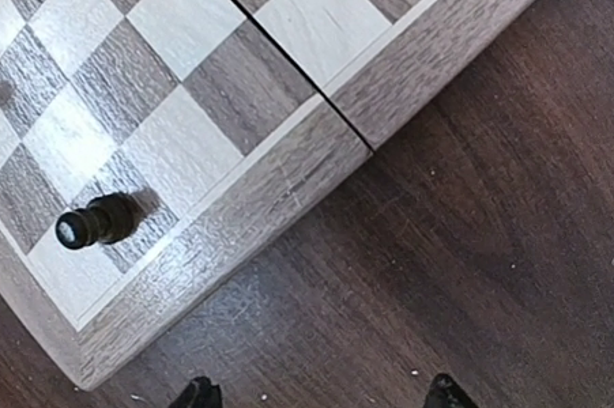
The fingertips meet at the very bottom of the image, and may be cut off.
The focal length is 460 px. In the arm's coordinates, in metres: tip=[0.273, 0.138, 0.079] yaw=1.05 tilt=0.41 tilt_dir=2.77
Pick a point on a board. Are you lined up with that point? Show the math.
Board: at (189, 19)
Spot straight below the gripper: (332, 300)
Gap right in the image ≈ -0.041 m
Gap up in the image ≈ 0.095 m
Image right, in the arm's axes = (cos(yaw), sin(yaw)) = (cos(1.05), sin(1.05)) = (0.498, 0.867)
Image up, in the arm's axes = (-sin(yaw), cos(yaw)) = (-0.867, 0.498)
Move = gap right · image right + gap up · image up = -0.041 · (0.498, 0.867) + 0.095 · (-0.867, 0.498) = (-0.103, 0.012) m
Target = tip + move = (0.273, 0.138) + (-0.103, 0.012) = (0.170, 0.150) m
Length of the move = √((-0.103)² + 0.012²) = 0.104 m
Lined up (within 0.02 m)? 0.104 ≥ 0.02, so no
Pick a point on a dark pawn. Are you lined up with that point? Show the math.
Dark pawn: at (108, 222)
Spot straight below the gripper: (332, 300)
Gap right in the image ≈ -0.065 m
Gap up in the image ≈ 0.034 m
Image right, in the arm's axes = (cos(yaw), sin(yaw)) = (cos(1.05), sin(1.05)) = (0.498, 0.867)
Image up, in the arm's axes = (-sin(yaw), cos(yaw)) = (-0.867, 0.498)
Move = gap right · image right + gap up · image up = -0.065 · (0.498, 0.867) + 0.034 · (-0.867, 0.498) = (-0.062, -0.039) m
Target = tip + move = (0.273, 0.138) + (-0.062, -0.039) = (0.211, 0.099) m
Length of the move = √((-0.062)² + (-0.039)²) = 0.073 m
Lined up (within 0.02 m)? 0.073 ≥ 0.02, so no
